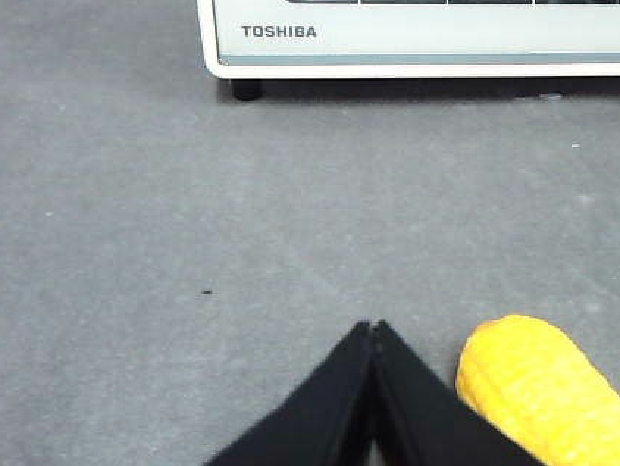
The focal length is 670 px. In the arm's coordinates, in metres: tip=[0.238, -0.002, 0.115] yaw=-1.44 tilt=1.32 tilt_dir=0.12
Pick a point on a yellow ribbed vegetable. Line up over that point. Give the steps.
Yellow ribbed vegetable: at (528, 378)
Where the gripper would land: below the picture
Gap right in the picture ≈ 0.050 m
Gap up in the picture ≈ 0.056 m
Picture right, in the arm's axes = (cos(yaw), sin(yaw)) = (cos(-1.44), sin(-1.44)) = (0.130, -0.991)
Picture up, in the arm's axes = (-sin(yaw), cos(yaw)) = (0.991, 0.130)
Move = gap right · picture right + gap up · picture up = 0.050 · (0.130, -0.991) + 0.056 · (0.991, 0.130) = (0.062, -0.042) m
Goal = tip + move = (0.238, -0.002) + (0.062, -0.042) = (0.300, -0.044) m
Length of the move = √(0.062² + (-0.042)²) = 0.075 m
Lined up before the move (within 0.02 m)? 0.075 ≥ 0.02, so no
